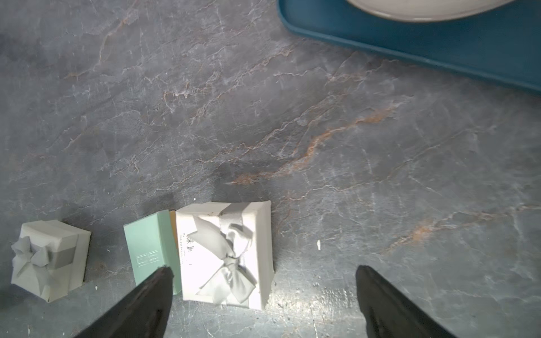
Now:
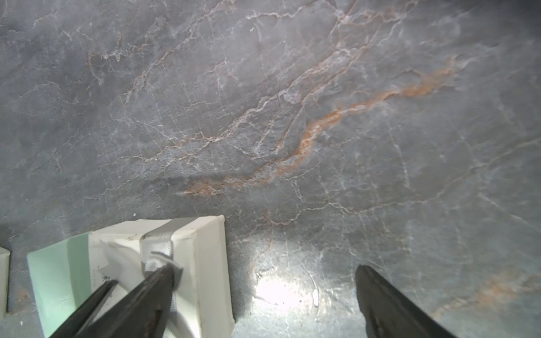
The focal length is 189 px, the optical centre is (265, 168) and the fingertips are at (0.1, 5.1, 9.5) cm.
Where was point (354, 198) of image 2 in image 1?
[340, 181]
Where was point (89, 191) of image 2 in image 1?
[160, 184]
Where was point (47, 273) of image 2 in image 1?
[141, 239]
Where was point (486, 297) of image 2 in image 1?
[416, 235]
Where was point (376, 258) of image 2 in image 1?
[354, 217]
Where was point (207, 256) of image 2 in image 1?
[261, 226]
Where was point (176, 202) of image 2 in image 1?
[225, 189]
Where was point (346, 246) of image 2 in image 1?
[336, 211]
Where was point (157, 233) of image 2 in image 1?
[230, 211]
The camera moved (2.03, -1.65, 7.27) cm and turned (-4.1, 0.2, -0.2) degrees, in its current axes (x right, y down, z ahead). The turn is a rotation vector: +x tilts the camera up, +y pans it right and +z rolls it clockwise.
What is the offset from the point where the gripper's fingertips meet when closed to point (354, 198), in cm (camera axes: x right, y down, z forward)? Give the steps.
Match in image 1: (340, 181)
Lens distortion: small
Without the rotation = (340, 181) rotated by (4.1, -0.2, 0.2) degrees = (339, 168)
Disparity in y = 168 - 198 = -30 px
Pixels from centre = 168 - 168 = 0 px
Depth = (focal length × move down - pixels from centre × move ahead) / disparity = (189 × (-1.65) - 0 × 7.27) / (-30) = (-311.85 - 0) / (-30) = -311.85 / (-30) = 10.4 cm
Right of the camera ≈ 4.9 cm
Down from the camera ≈ 1.5 cm
Offset = (right, down, depth) - fingertips = (4.9, 1.5, 10.4) - (0.1, 5.1, 9.5) = (4.8, -3.6, 0.9) cm
Between the fingers? no
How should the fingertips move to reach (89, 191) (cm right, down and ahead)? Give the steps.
Match in image 1: (160, 184)
Lens distortion: small
Without the rotation = (160, 184) rotated by (4.1, -0.2, 0.2) degrees = (159, 170)
Disparity in x = 159 - 89 = 70 px
Pixels from centre = 159 - 265 = -106 px
Depth = (focal length × move right - pixels from centre × move ahead) / disparity = (189 × 2.03 - (-106) × 7.27) / 70 = (383.67 - (-770.62)) / 70 = 1154.29 / 70 = 16.5 cm
Right of the camera = (x - centre x) × depth / focal length = (89 - 265) × 16.5 / 189 = -15.4 cm
Down from the camera = (y - centre y) × depth / focal length = (191 - 168) × 16.5 / 189 = 2.0 cm
Offset = (right, down, depth) - fingertips = (-15.4, 2.0, 16.5) - (0.1, 5.1, 9.5) = (-15.5, -3.1, 7.0) cm
Between the fingers? no
